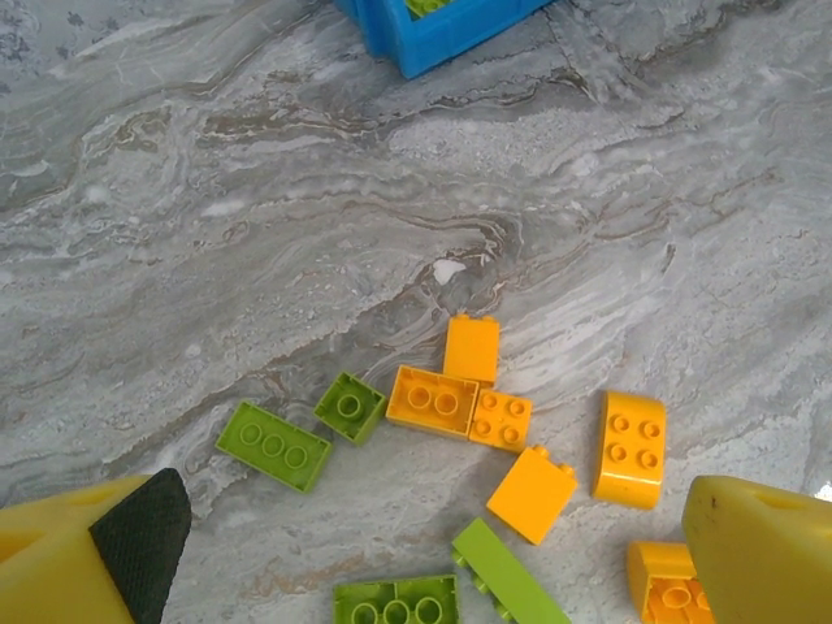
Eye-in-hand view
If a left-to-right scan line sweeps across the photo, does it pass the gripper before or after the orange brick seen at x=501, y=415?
before
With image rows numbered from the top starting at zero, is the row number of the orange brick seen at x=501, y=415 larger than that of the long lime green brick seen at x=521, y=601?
no
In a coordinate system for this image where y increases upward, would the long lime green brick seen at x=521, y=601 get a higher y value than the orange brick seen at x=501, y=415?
no
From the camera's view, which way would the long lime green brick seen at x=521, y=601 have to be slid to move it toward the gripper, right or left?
left
